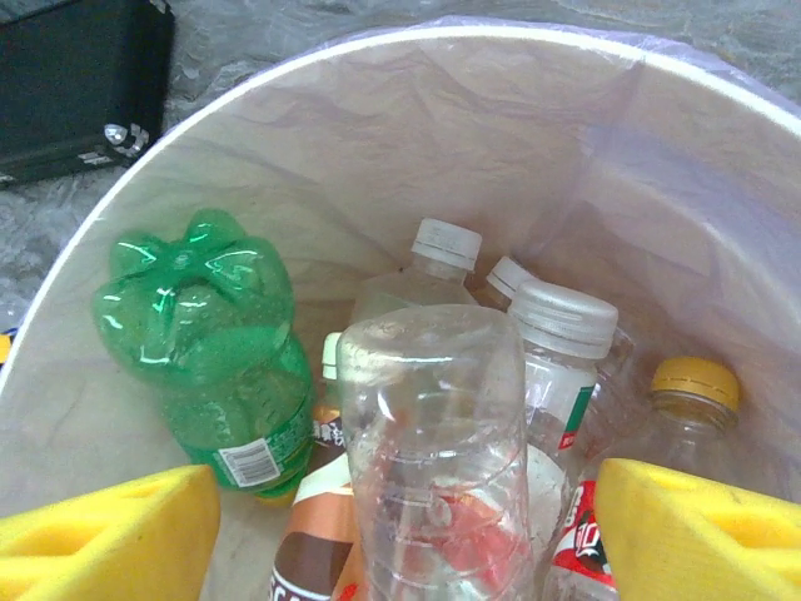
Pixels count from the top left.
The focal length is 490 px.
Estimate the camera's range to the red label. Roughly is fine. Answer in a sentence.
The distance between the lens and the red label is 15 cm.
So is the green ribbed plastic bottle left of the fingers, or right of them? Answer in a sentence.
In the photo, the green ribbed plastic bottle is found to the left of the gripper.
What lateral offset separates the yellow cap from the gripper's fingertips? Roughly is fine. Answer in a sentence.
Measured sideways from the fingers, the position of the yellow cap is 11 cm to the right.
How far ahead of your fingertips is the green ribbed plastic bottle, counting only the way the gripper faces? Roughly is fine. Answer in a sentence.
Ignoring sideways offset, the green ribbed plastic bottle is ahead of the fingertips along the tool axis by 6 cm.
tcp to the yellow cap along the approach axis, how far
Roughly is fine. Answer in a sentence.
For the fingertips to be even with the yellow cap, the arm must advance 8 cm.
